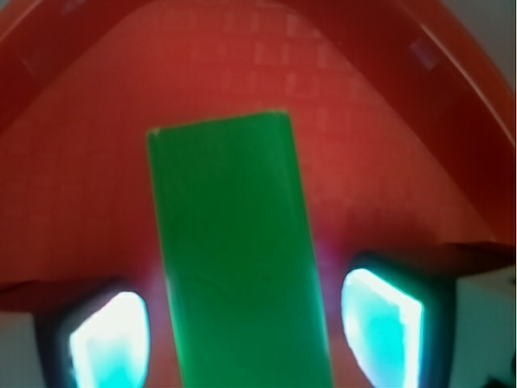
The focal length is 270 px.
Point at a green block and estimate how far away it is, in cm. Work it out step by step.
Pixel: (243, 280)
Edge pixels: (164, 269), (311, 247)
Apparent size = √((311 − 164)² + (269 − 247)²) = 149 px
Physical size ≈ 2.8 cm
Distance = focal length × physical size / apparent size = 270 × 2.8 / 149 = 5.1 cm
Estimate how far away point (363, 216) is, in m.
0.064
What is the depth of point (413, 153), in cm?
6.5
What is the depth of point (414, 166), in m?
0.064
